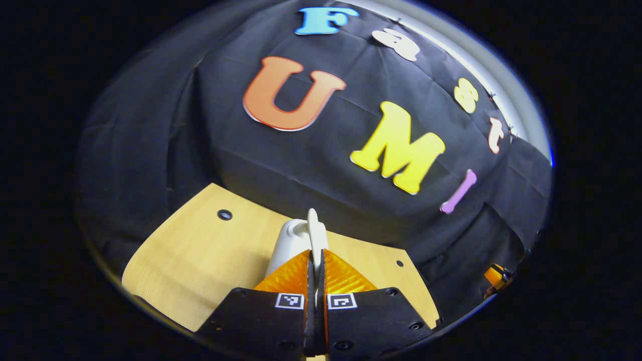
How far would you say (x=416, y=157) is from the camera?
1.662 feet

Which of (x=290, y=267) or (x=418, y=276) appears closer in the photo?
(x=290, y=267)

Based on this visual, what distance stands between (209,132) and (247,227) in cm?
39.4

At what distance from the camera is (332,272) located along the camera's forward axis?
9.6 centimetres

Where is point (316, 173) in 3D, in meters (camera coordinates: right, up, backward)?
(-0.013, 0.035, -0.527)

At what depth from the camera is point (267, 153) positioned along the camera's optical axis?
492 millimetres

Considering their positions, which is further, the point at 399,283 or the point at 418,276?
the point at 418,276

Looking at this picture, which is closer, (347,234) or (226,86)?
(226,86)

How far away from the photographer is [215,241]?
33.3 centimetres

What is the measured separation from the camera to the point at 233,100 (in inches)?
15.97

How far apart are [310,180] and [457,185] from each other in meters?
0.70

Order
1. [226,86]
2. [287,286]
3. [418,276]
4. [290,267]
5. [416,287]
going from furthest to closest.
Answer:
[418,276] > [416,287] > [226,86] > [290,267] > [287,286]

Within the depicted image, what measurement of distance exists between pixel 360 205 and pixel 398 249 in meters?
0.45

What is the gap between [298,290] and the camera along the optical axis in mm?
74

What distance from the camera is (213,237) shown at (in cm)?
34.4

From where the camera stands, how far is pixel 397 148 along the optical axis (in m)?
0.49

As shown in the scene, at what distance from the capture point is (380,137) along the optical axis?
0.48 metres

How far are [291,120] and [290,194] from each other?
11.32 inches

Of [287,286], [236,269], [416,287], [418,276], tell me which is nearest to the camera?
[287,286]

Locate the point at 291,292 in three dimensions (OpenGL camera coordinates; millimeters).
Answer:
(-17, -73, -72)

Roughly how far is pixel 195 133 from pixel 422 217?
103.4 centimetres

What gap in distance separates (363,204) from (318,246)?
0.48 meters

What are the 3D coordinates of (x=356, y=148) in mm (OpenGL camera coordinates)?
(117, 125, -498)
